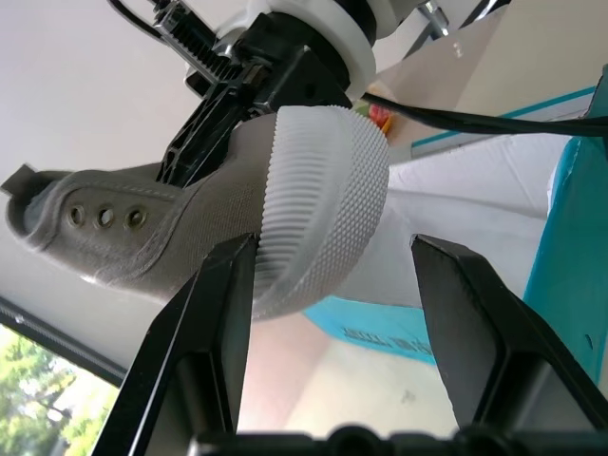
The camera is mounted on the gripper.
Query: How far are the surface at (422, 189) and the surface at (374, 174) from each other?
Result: About 19.9 centimeters
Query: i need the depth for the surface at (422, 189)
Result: About 28.6 centimeters
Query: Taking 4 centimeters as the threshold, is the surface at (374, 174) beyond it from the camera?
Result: Yes
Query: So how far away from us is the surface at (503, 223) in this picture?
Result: About 24.3 centimeters
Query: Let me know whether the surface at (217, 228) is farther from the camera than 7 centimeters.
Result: Yes
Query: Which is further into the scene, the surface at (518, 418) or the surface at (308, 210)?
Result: The surface at (308, 210)
